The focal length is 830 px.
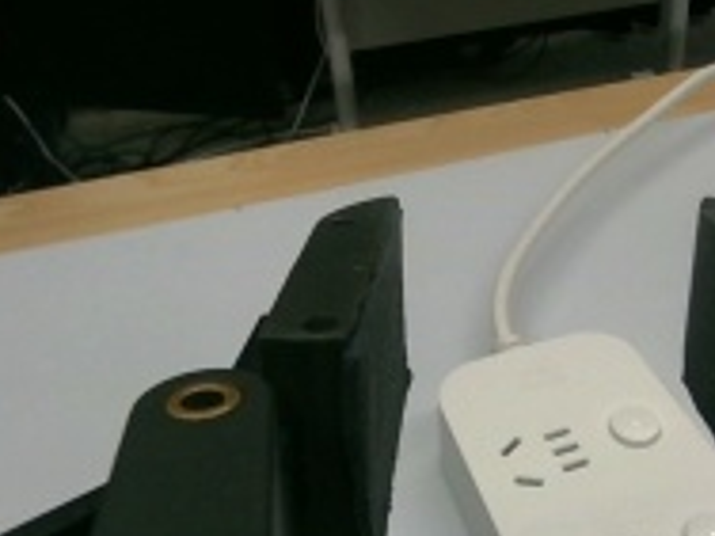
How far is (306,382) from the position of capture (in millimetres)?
81

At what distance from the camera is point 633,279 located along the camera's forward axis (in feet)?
1.113

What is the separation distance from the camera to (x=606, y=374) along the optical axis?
252mm

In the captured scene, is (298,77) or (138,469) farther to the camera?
(298,77)

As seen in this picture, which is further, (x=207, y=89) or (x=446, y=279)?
(x=207, y=89)

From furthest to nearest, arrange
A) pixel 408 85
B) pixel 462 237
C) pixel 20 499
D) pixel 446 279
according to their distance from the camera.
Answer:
pixel 408 85, pixel 462 237, pixel 446 279, pixel 20 499

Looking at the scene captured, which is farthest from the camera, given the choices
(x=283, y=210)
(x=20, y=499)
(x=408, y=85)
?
(x=408, y=85)

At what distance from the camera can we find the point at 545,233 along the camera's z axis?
1.237 ft

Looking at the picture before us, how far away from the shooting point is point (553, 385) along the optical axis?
0.252 metres

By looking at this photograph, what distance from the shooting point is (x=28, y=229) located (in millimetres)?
479

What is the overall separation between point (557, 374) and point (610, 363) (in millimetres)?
18

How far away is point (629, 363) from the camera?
0.255 meters

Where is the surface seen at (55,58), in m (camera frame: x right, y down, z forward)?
(-0.691, -0.486, 2.086)

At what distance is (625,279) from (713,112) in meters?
0.176

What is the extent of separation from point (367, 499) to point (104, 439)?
243 mm

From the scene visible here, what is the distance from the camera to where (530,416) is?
0.243m

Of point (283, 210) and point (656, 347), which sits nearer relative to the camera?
point (656, 347)

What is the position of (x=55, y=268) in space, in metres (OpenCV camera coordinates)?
(-0.137, 0.001, 0.409)

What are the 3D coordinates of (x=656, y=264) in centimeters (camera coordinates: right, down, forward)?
(13.1, -0.2, 34.7)

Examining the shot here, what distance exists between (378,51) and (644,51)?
30.08 inches

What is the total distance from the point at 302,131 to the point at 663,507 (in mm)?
1977

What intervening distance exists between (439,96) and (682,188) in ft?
5.847

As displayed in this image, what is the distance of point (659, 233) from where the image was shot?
36.5 centimetres
